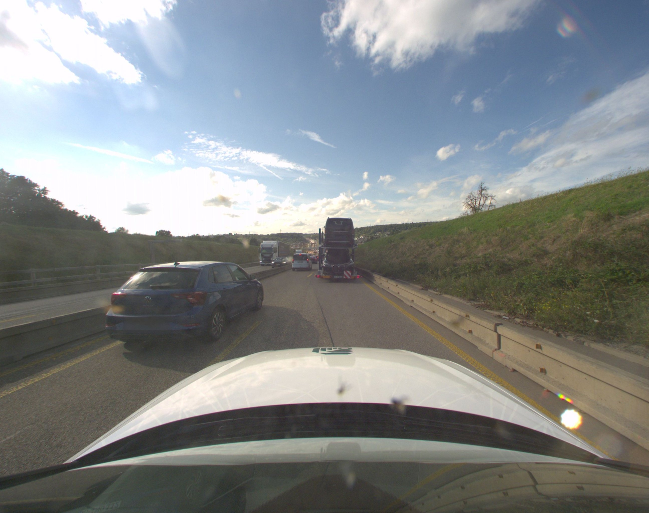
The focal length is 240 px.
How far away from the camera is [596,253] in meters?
8.61

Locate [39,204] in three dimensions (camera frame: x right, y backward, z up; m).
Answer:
(-74.39, -62.48, 12.85)

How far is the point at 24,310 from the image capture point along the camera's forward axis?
7323mm

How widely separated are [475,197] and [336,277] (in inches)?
2532

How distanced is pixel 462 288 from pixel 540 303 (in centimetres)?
323

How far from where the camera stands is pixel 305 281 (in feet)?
48.9

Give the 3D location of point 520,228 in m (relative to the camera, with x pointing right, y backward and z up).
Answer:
(12.73, -16.18, 1.78)

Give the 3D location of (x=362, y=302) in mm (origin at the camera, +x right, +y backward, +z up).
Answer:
(1091, -7914, -1532)

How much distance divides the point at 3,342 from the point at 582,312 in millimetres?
9267

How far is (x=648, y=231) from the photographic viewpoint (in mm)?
7812

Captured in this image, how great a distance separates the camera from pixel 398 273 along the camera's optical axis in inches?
666

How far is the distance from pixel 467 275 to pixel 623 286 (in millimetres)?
4606

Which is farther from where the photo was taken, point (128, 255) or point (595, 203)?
point (128, 255)

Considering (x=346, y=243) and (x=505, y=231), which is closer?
(x=346, y=243)

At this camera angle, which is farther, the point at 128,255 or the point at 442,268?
the point at 128,255

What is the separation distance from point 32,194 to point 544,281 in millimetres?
98696

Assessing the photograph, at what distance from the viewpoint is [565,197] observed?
16.7 meters

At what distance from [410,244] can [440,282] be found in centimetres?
2407

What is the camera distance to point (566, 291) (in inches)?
197

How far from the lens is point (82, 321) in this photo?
4.65 m

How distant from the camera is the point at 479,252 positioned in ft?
55.2

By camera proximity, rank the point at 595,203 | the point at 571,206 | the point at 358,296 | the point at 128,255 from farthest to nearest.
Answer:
the point at 128,255 > the point at 571,206 > the point at 595,203 > the point at 358,296

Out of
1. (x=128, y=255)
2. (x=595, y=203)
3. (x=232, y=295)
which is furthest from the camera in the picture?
(x=128, y=255)
